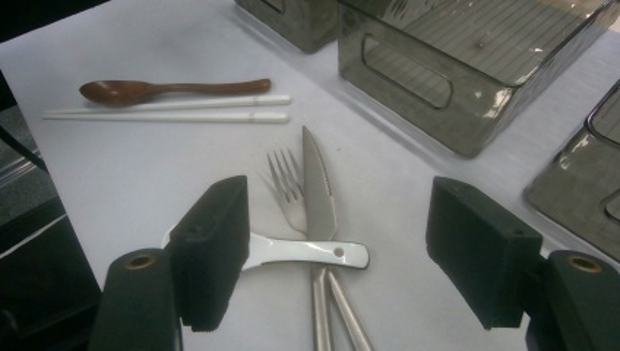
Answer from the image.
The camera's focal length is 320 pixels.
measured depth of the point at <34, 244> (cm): 30.1
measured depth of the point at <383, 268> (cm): 21.0
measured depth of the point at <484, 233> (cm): 7.5
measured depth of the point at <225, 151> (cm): 27.3
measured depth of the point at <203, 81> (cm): 32.4
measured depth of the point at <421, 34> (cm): 33.4
